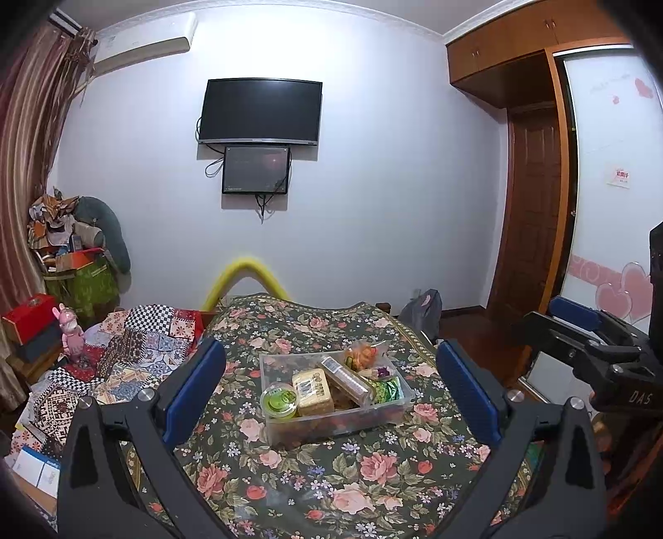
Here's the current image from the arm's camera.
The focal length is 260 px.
Query: Which one is closer up, the TV located at (x=260, y=112) or the green-lidded cup located at (x=280, y=399)? Tell me briefly.
Result: It looks like the green-lidded cup is nearer.
Query: Which one is closer up, pixel (x=413, y=133) or pixel (x=260, y=73)? Tell me briefly.
Result: It looks like pixel (x=260, y=73) is nearer.
Query: Which one is closer up, pixel (x=457, y=159) or the orange snack bag located at (x=361, y=355)? Tell me briefly.
Result: It looks like the orange snack bag located at (x=361, y=355) is nearer.
Query: Which one is closer up, the tan cracker pack located at (x=312, y=392) or the wooden door located at (x=528, y=215)? Tell me briefly.
Result: It looks like the tan cracker pack is nearer.
Query: Which one is closer up, the patchwork quilt located at (x=137, y=345) or pixel (x=459, y=414)? Tell me briefly.
Result: It looks like pixel (x=459, y=414) is nearer.
Query: Which one is closer up, pixel (x=489, y=127) or pixel (x=279, y=449)? Tell me briefly.
Result: It looks like pixel (x=279, y=449) is nearer.
